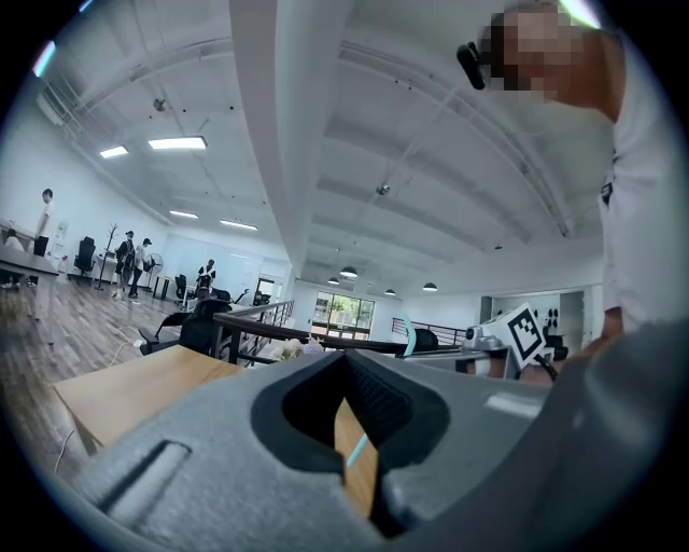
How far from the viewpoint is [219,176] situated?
3136 mm

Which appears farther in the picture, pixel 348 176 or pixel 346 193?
pixel 346 193

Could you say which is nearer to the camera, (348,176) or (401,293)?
(348,176)

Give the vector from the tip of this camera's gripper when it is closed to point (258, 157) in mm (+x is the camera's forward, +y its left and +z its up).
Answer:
(905, 670, 947)

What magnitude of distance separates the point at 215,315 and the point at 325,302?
18.120 feet

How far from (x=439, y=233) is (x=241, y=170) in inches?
217.69

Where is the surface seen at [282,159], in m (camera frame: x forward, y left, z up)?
(1.059, 0.478, 0.884)

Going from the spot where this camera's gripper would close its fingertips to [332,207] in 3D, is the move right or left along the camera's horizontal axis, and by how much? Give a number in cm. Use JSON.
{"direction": "left", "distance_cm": 33.8}

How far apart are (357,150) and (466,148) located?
1.788 meters

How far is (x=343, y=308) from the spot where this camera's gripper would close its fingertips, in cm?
645.1

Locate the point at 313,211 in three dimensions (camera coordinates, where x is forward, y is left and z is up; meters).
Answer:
(4.434, 0.877, 1.760)

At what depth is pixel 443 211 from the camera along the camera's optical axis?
3.585m

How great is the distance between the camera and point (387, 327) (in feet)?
21.502

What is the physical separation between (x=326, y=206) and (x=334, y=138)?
6.900ft

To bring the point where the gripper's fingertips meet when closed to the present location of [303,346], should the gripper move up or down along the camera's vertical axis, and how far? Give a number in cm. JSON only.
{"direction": "down", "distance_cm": 28.3}

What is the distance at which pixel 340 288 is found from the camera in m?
6.611

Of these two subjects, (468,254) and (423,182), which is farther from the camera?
(468,254)

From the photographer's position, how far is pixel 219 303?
104.1 centimetres

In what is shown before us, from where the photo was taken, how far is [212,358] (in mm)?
761

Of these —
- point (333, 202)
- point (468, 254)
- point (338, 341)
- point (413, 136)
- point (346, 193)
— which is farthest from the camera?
point (468, 254)

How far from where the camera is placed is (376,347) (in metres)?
1.120

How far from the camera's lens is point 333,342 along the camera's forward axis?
998mm

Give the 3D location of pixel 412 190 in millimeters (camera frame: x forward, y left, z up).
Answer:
(3161, -1488, 1810)

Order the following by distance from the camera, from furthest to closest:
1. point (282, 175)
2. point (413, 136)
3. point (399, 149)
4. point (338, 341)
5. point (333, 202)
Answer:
point (333, 202), point (399, 149), point (413, 136), point (282, 175), point (338, 341)

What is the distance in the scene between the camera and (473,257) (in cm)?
506.5

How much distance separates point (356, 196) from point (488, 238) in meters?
4.206

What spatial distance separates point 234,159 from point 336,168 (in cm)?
225.3
